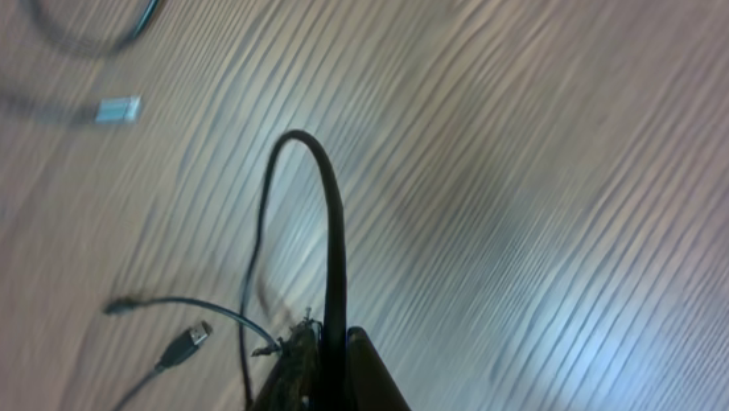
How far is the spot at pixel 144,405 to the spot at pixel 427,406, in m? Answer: The distance is about 0.221 m.
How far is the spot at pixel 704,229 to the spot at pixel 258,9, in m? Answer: The distance is about 0.366 m.
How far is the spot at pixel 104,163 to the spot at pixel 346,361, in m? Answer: The distance is about 0.316 m.
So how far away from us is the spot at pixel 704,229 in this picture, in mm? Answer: It's about 325 mm away.
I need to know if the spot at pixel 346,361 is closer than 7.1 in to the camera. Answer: Yes
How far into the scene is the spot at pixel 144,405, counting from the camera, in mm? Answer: Approximately 332 mm.
